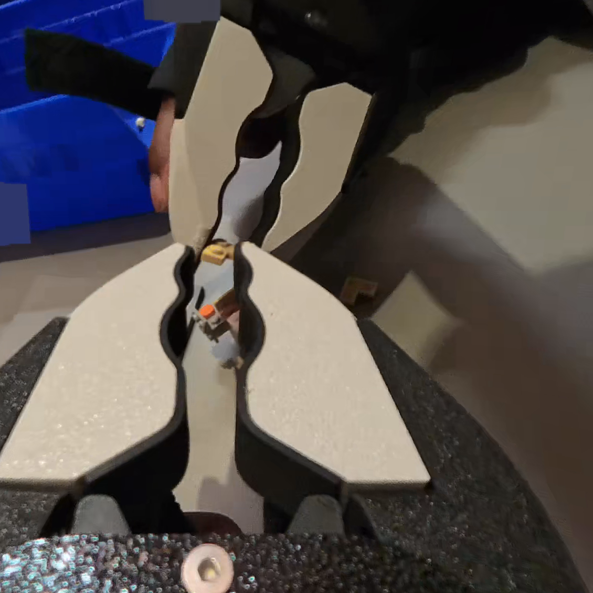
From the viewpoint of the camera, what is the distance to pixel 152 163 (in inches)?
6.51

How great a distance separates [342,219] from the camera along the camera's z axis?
271mm

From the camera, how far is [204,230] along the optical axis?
0.15 meters

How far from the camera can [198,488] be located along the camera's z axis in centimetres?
18.7

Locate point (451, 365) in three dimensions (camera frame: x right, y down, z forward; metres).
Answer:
(0.066, 0.030, 0.211)

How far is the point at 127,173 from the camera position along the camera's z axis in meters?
0.26

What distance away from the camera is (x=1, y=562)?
4.5 centimetres

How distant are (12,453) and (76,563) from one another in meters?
0.02

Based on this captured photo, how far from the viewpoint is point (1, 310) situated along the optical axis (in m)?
0.26

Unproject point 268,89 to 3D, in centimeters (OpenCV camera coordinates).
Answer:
(-1.2, -7.8, 15.7)

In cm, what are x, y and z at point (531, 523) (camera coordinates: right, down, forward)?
(3.0, 3.1, 6.6)

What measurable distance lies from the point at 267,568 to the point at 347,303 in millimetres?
185

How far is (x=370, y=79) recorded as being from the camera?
0.17 m

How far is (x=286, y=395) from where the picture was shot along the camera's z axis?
0.08 meters
